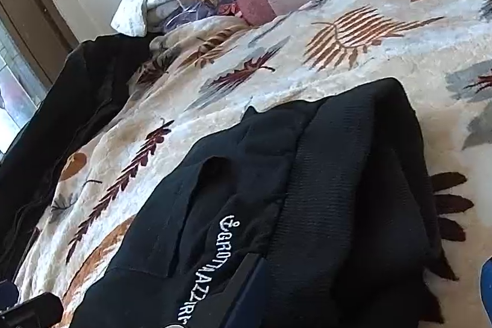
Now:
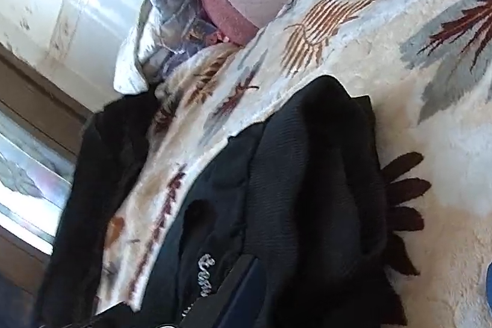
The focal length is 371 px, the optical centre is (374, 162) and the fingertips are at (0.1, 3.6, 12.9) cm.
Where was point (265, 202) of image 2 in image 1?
[317, 179]
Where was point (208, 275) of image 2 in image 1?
[229, 237]
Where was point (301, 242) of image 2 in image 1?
[354, 228]
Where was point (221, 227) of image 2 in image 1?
[252, 191]
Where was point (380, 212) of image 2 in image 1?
[434, 217]
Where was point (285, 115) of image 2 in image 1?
[347, 101]
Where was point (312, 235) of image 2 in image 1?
[364, 224]
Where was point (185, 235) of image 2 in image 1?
[198, 189]
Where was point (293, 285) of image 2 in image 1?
[345, 268]
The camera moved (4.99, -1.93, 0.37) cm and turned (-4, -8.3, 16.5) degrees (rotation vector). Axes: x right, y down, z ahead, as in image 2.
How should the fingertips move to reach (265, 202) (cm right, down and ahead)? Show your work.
In image 1: (317, 179)
Lens distortion: small
With the camera's turn undone = (317, 179) rotated by (4, 8.3, -16.5) degrees = (374, 161)
Parallax in x = 374 - 265 = 109 px
Pixels from centre = 374 - 374 = 0 px
Depth = (focal length · move right - pixels from centre · move ahead) / parallax = (371 · 4.99 - 0 · 0.37) / 109 = (1851.29 - 0) / 109 = 1851.29 / 109 = 17.0 cm
Right of the camera ≈ -5.2 cm
Down from the camera ≈ 1.9 cm
Offset = (right, down, depth) - fingertips = (-5.2, 1.9, 17.0) - (0.1, 3.6, 12.9) = (-5.3, -1.7, 4.1) cm
Would closing now pinch that exact spot? no
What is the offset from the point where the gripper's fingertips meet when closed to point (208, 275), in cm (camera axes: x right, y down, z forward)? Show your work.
In image 1: (229, 237)
Lens distortion: too large to triangulate
Depth by eye ≈ 16.3 cm
Right of the camera ≈ -8.2 cm
Down from the camera ≈ 5.6 cm
Offset = (right, down, depth) - fingertips = (-8.2, 5.6, 16.3) - (0.1, 3.6, 12.9) = (-8.3, 2.0, 3.4) cm
Would closing now pinch that exact spot? no
